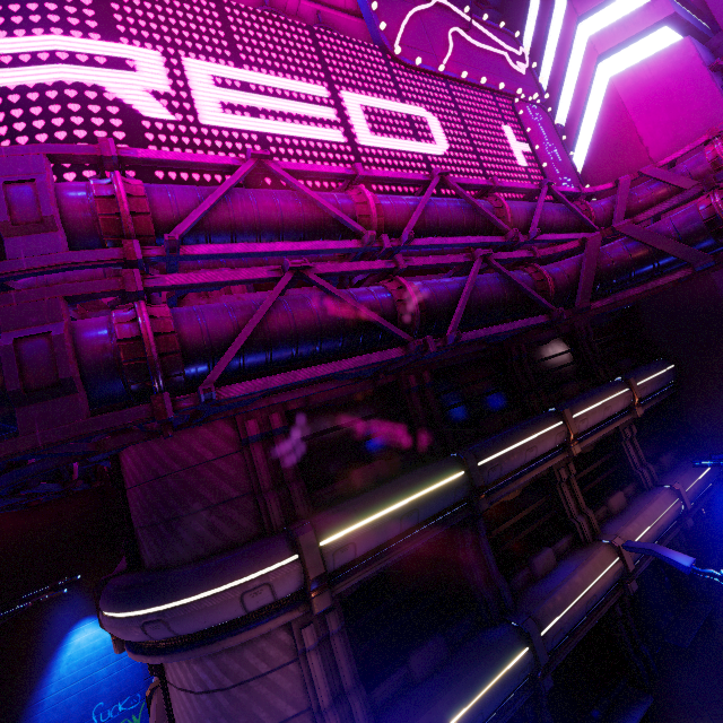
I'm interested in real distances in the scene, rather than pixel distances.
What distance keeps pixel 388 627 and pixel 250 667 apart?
339 cm

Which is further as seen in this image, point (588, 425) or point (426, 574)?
point (588, 425)

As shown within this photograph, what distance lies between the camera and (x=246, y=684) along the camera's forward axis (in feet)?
25.5

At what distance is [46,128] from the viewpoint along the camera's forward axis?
7.38m

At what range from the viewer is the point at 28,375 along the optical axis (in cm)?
462

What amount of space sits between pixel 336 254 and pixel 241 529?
23.7ft

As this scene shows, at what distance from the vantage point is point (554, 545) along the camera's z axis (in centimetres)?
1236

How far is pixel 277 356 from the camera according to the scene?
6496mm

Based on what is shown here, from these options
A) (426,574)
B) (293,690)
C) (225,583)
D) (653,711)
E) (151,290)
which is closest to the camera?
(151,290)

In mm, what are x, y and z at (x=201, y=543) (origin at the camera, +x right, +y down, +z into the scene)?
(-3638, 4152, 8227)

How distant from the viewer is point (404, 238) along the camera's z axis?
8422mm

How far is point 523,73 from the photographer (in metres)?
17.6

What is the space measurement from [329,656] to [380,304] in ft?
26.2

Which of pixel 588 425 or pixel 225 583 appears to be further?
pixel 588 425

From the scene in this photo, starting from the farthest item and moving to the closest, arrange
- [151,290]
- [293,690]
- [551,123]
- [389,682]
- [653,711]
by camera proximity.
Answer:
[551,123]
[653,711]
[389,682]
[293,690]
[151,290]

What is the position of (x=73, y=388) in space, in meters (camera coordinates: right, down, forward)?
(-3.75, 0.35, 4.71)

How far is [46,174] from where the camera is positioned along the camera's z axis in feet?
18.5

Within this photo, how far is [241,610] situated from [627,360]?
19.2 metres

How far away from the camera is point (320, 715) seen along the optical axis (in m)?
7.73

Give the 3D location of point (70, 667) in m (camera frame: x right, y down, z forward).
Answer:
(-12.50, 13.13, 15.53)

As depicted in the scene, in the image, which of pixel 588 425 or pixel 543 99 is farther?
pixel 543 99

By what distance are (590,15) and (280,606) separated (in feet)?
94.5

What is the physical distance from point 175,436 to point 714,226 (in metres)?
14.7
